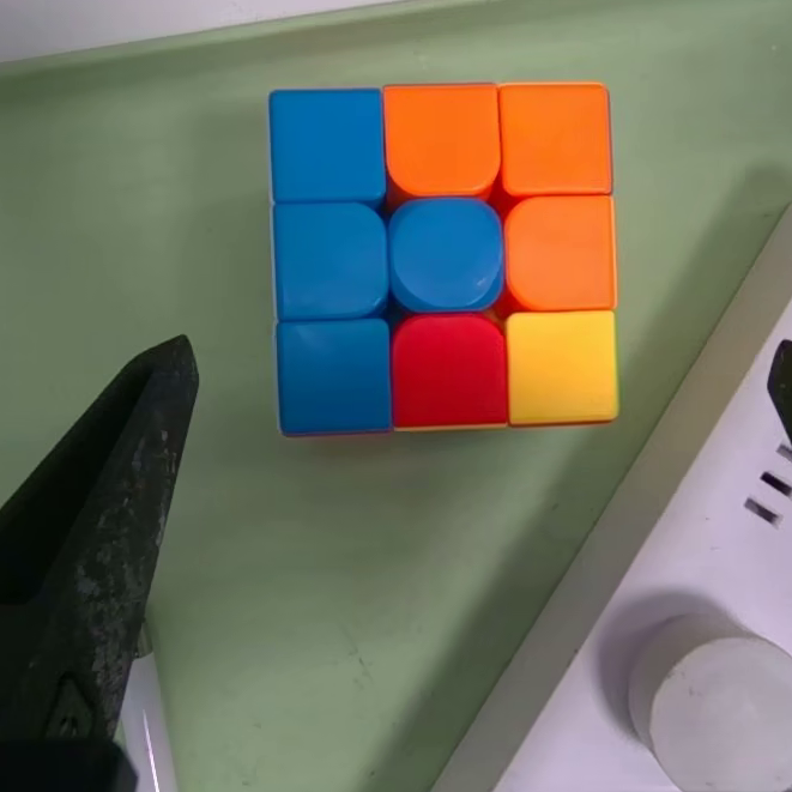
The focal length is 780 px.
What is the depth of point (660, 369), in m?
0.187
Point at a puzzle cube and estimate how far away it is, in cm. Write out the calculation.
Position in the image: (443, 258)
Edges: (438, 85), (450, 428)
Span in pixels = √((450 - 438)² + (428 - 85)²) = 343 px
Physical span ≈ 5.6 cm
Distance from the camera = focal length × physical span / span in pixels = 780 × 5.6 / 343 = 12.7 cm
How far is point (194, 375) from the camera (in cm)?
12.7
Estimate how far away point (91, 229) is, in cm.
17.8
